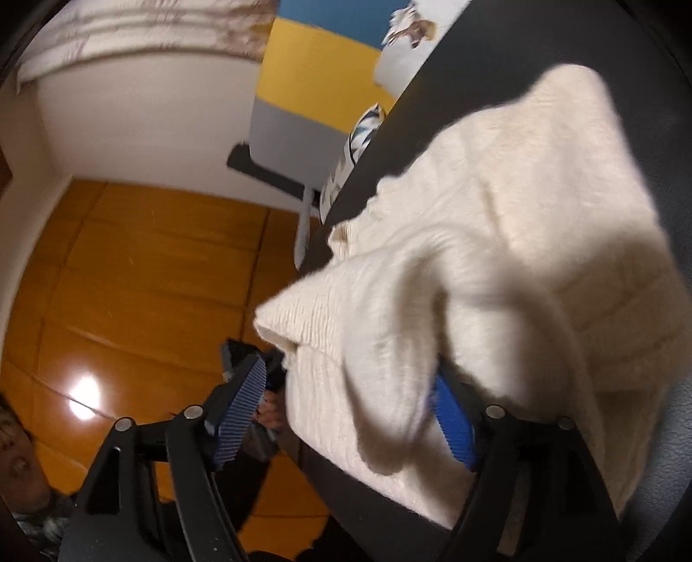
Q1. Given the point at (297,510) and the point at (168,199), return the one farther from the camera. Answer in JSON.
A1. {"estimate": "point at (168,199)"}

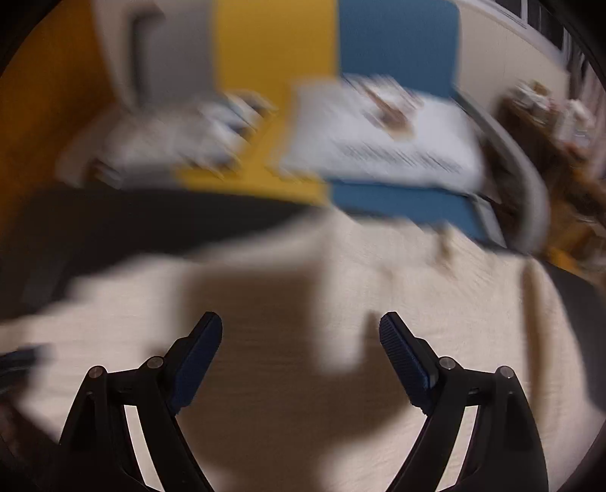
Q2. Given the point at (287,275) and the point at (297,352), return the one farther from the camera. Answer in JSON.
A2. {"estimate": "point at (287,275)"}

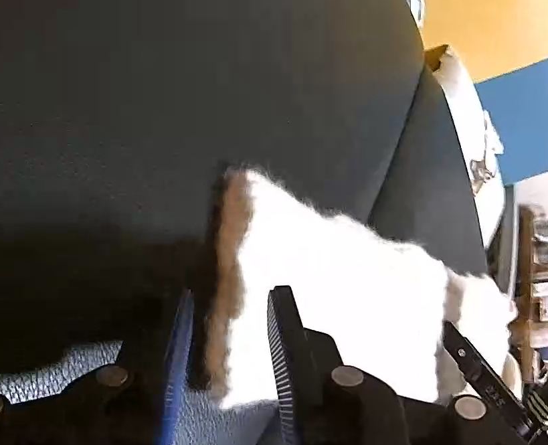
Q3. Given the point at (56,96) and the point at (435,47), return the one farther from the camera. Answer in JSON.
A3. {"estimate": "point at (435,47)"}

